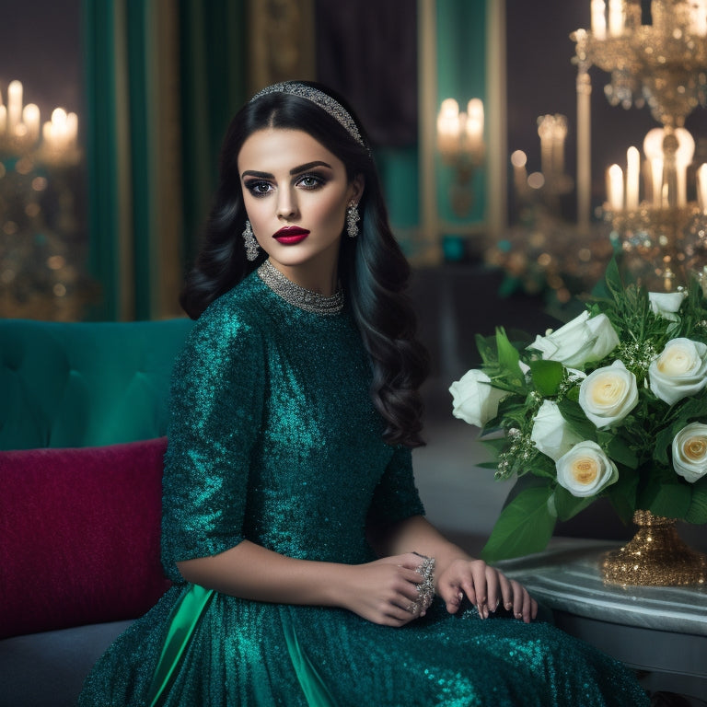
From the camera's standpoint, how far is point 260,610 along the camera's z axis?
144 cm

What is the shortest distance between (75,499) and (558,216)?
620 centimetres

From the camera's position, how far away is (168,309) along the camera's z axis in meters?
5.90

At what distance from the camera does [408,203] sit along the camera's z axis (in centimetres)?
813

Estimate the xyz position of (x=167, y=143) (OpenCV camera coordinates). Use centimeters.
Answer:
(-109, -123, 588)

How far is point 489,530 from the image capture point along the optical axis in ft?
7.08

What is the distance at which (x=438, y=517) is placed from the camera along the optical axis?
7.48 ft

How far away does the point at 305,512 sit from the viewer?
5.04ft

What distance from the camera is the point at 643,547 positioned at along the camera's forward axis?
1.69 m

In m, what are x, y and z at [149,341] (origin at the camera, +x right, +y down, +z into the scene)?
(-0.45, -0.03, 2.22)

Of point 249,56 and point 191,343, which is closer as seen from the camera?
point 191,343

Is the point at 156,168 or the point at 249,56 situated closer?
the point at 156,168

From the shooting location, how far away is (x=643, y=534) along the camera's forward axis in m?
1.69

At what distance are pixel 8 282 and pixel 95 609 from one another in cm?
291

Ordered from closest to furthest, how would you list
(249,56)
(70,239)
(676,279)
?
(676,279), (70,239), (249,56)

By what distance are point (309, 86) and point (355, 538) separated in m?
0.73

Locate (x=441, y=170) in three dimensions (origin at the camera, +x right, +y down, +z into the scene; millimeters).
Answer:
(687, -1428, 7887)

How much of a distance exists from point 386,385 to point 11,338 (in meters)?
0.83

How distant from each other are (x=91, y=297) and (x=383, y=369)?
3.50 metres

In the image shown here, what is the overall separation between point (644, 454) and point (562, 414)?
156 mm

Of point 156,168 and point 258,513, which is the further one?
point 156,168

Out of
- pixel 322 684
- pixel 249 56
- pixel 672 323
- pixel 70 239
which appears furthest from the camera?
pixel 249 56

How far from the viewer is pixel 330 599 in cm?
141
